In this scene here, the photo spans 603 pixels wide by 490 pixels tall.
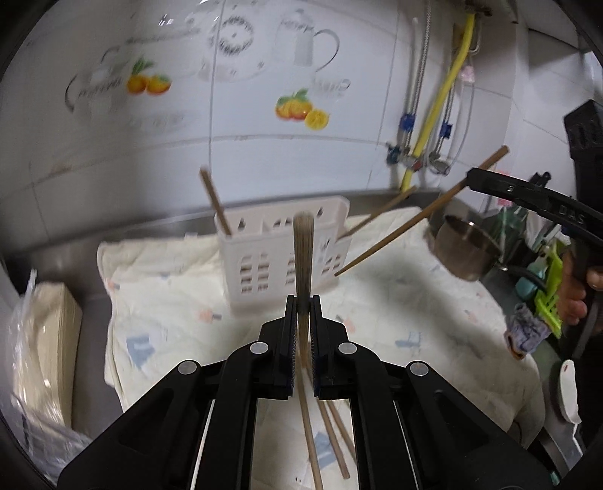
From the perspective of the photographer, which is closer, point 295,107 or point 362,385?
point 362,385

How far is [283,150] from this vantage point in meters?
0.360

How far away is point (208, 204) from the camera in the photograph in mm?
353

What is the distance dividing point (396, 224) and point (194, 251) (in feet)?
1.505

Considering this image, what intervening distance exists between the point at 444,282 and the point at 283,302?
35.3 centimetres

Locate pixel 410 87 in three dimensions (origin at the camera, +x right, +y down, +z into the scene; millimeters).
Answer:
(235, -342, 384)

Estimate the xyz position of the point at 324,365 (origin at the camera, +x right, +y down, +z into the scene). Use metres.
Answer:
(0.007, 0.042, 0.073)

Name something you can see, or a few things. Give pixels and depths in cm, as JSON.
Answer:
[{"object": "cream slotted holder", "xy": [279, 256], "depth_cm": 28.2}]

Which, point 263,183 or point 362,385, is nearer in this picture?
point 362,385

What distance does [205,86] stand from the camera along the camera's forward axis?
0.800 feet

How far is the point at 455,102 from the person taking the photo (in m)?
0.457

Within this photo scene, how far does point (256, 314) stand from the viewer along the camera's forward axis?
1.074 ft

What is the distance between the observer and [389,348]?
0.301 metres

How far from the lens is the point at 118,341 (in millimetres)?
216

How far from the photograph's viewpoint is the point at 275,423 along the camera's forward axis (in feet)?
0.659

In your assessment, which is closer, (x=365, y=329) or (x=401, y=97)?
(x=365, y=329)

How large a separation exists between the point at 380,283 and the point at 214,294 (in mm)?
294

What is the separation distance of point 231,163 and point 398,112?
36.0 centimetres
